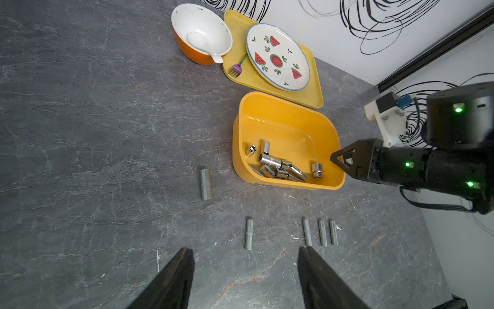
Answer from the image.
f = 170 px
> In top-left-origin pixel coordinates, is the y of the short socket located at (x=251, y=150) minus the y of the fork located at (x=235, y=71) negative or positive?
positive
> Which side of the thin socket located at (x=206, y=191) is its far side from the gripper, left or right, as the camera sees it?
left
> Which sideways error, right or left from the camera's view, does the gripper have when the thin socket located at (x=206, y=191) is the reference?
right
